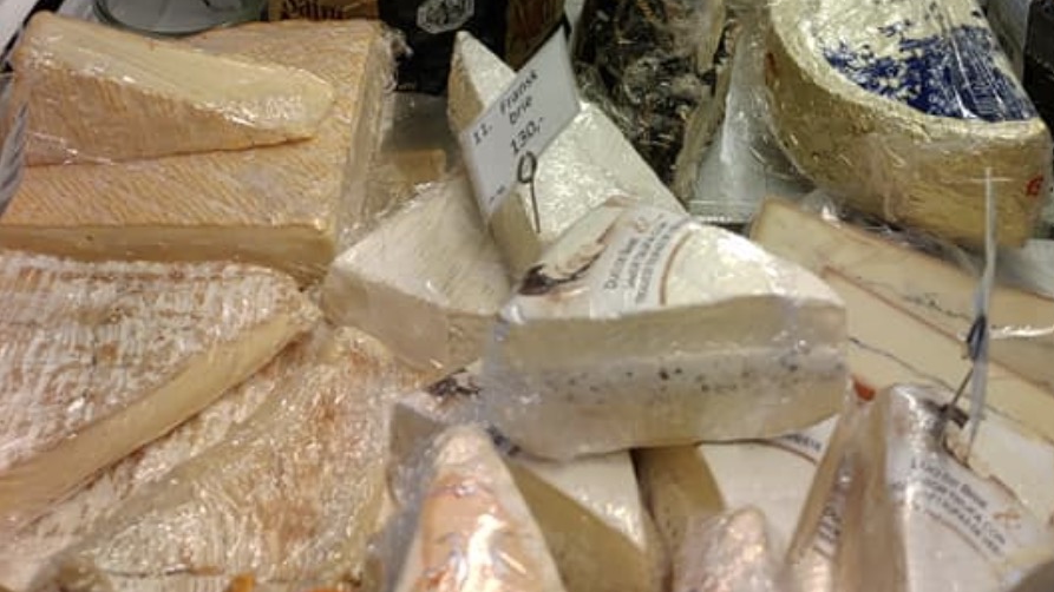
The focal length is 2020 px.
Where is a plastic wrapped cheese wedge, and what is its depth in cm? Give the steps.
Location: (662, 339)
Opposite edges: (488, 348), (843, 330)
Span in the image = √((843 - 488)² + (348 - 330)²) = 355 px
Real span ≈ 14.6 cm
Distance = focal length × real span / span in the image = 2020 × 14.6 / 355 = 83.1 cm
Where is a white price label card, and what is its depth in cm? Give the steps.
Location: (521, 124)
Opposite edges: (477, 196), (568, 46)
Span in the image = √((568 - 477)² + (196 - 46)²) = 175 px
Real span ≈ 8.2 cm
Distance = focal length × real span / span in the image = 2020 × 8.2 / 175 = 94.7 cm
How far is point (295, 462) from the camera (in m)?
0.889
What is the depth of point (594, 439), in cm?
84.0
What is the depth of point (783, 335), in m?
0.829
